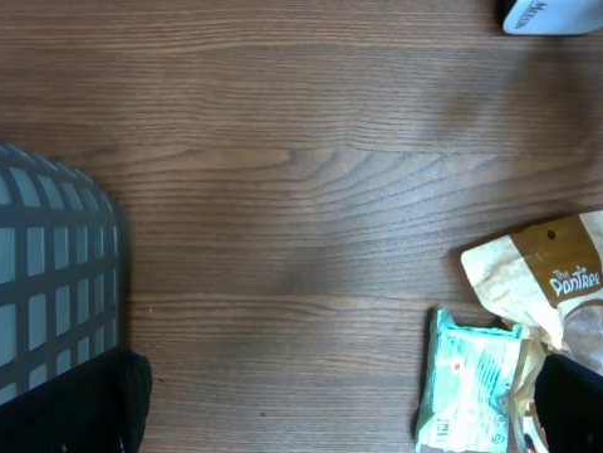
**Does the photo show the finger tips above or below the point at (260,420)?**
Above.

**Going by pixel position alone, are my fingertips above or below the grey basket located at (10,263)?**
Below.

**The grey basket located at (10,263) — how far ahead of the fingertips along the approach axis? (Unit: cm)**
8.6 cm.

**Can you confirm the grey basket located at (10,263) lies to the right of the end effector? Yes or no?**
No.

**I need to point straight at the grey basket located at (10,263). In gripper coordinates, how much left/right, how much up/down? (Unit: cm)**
14.8 cm left, 2.3 cm down.

